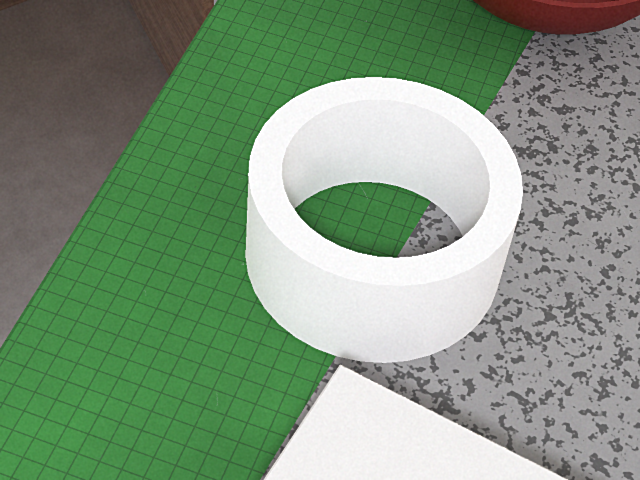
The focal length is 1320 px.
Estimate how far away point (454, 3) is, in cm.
61.1
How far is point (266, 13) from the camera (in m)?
0.599
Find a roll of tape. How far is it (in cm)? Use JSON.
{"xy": [395, 152], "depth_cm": 52.4}
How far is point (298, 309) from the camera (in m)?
0.475
